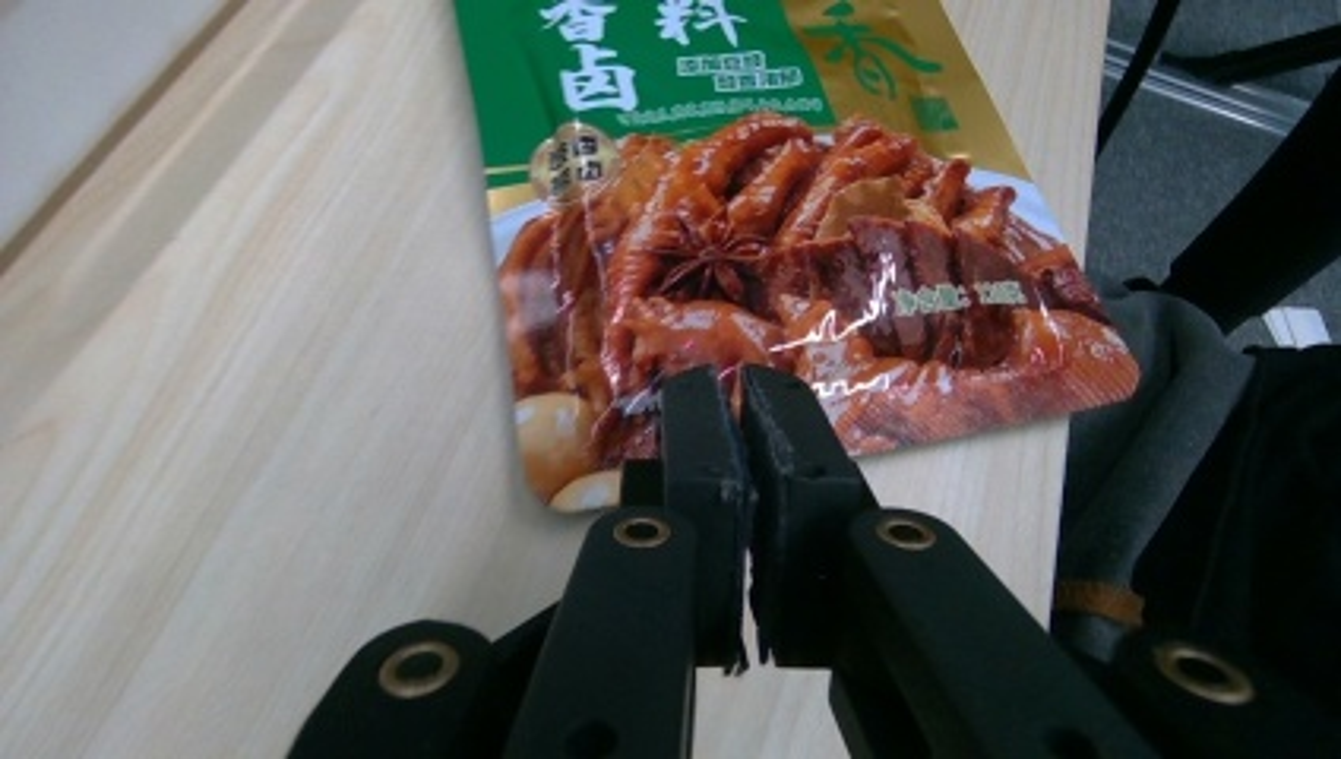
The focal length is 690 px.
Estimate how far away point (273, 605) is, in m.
0.148
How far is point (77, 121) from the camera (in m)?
0.179
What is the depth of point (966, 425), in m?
0.174
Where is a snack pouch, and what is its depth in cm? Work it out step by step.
Pixel: (766, 203)
Edges: (499, 259), (1028, 182)
Size in the image = √((1028 - 499)² + (259 - 182)²) = 535 px
Real size ≈ 15.7 cm
Distance = focal length × real size / size in the image = 690 × 15.7 / 535 = 20.2 cm
